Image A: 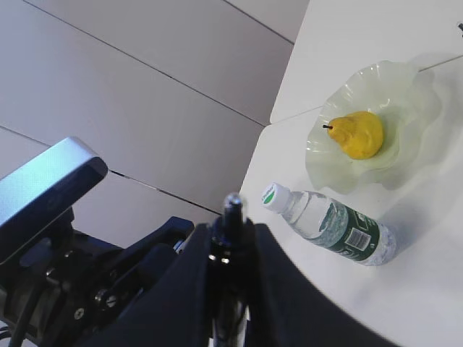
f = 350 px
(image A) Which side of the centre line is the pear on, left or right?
right

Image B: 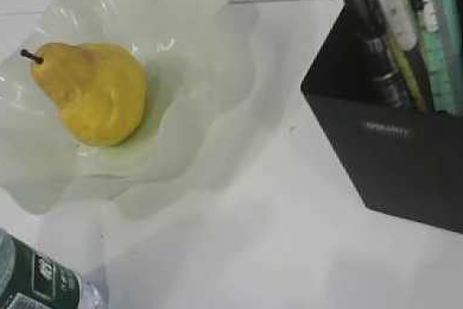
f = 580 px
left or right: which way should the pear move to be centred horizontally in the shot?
right

